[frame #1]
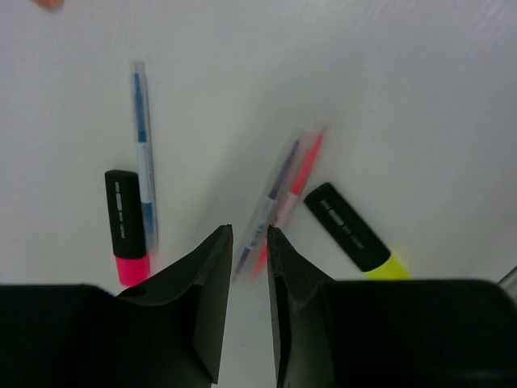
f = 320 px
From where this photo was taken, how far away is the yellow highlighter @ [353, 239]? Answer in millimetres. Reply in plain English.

The depth is 224 mm.

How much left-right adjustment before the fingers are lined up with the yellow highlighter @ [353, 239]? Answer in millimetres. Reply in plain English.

Around 72 mm right.

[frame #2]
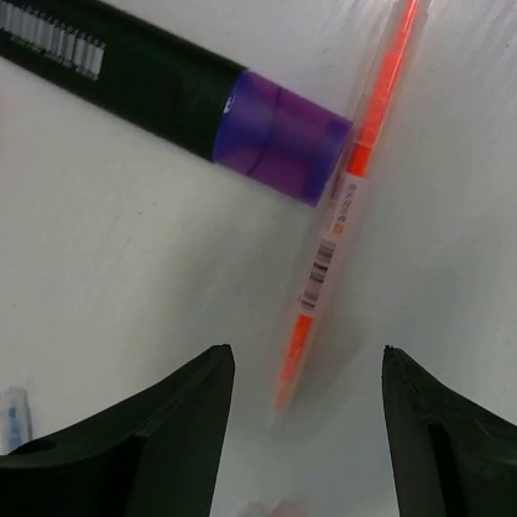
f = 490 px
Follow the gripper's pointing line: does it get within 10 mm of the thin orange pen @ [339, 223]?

No.

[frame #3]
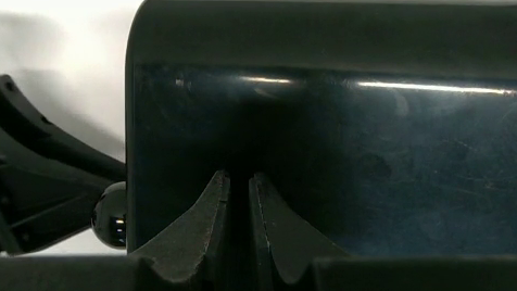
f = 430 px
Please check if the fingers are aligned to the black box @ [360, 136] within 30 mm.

No.

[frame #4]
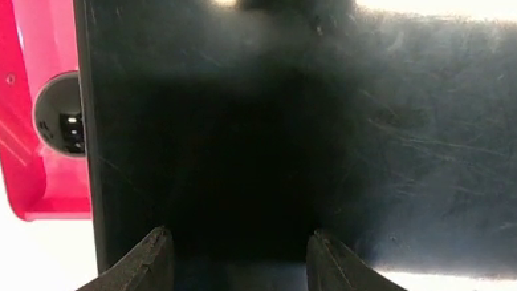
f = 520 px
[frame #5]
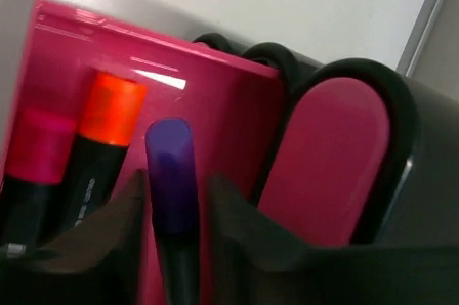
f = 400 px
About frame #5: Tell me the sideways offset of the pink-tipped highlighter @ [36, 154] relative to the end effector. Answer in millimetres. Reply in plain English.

That's 67 mm left.

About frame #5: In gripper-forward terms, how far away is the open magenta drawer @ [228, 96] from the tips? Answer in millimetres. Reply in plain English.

I'd say 73 mm.

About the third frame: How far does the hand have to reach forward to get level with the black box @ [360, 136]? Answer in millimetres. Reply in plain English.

7 mm or so.

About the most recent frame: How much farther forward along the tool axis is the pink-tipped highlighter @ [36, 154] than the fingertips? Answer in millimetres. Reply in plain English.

31 mm ahead.

